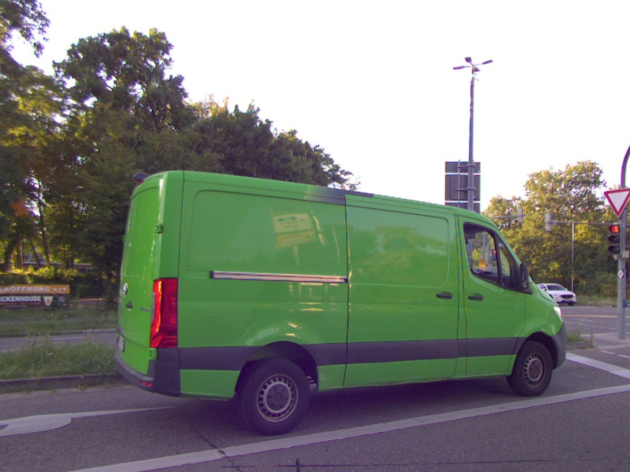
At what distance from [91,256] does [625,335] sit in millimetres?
21191

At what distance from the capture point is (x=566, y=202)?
79134 mm

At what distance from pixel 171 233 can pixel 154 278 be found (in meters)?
0.39

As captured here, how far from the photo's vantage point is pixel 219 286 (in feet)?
15.3

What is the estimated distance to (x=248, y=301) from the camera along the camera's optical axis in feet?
15.7

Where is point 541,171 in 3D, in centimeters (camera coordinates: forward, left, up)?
(7748, -3337, 918)

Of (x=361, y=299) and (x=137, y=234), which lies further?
(x=361, y=299)

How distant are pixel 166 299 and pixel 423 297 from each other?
2.79 metres

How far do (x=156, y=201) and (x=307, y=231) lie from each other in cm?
143

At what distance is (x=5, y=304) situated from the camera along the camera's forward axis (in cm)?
2198

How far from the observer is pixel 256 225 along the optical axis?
16.2 ft

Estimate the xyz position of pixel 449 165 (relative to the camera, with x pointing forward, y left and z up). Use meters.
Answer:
(32.85, -8.34, 4.20)

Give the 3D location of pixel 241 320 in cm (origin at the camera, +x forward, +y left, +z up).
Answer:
(473, 66, -73)

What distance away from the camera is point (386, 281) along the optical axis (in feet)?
18.2

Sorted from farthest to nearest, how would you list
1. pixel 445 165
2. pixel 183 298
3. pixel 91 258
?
pixel 445 165 > pixel 91 258 > pixel 183 298

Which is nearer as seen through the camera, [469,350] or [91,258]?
[469,350]

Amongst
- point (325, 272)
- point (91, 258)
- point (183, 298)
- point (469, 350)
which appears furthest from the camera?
point (91, 258)

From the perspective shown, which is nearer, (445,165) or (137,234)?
(137,234)

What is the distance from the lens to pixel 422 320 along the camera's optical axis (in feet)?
18.9

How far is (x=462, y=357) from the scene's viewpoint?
19.8ft

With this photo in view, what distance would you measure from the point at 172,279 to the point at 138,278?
0.32 m

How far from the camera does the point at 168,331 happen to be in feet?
14.5

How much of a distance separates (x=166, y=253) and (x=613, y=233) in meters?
83.9
